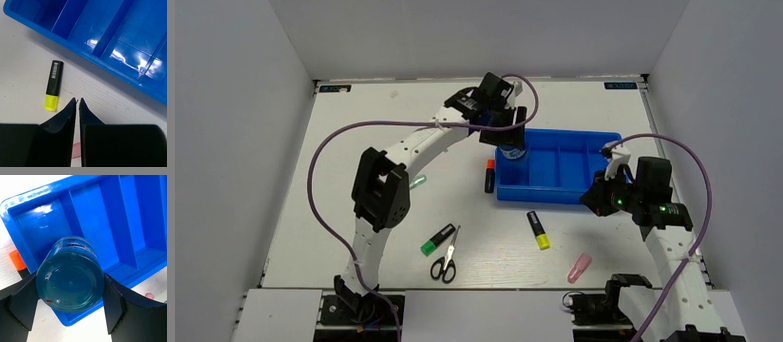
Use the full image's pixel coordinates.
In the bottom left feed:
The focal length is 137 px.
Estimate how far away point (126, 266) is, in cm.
29.0
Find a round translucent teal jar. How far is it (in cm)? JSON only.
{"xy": [70, 279], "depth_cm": 12.0}
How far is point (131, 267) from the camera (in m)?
0.279
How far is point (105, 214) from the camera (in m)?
0.273
